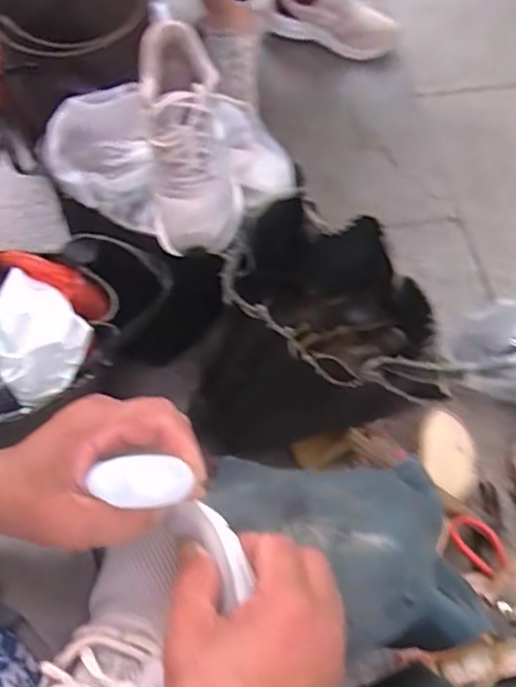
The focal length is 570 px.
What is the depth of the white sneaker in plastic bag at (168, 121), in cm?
69.0
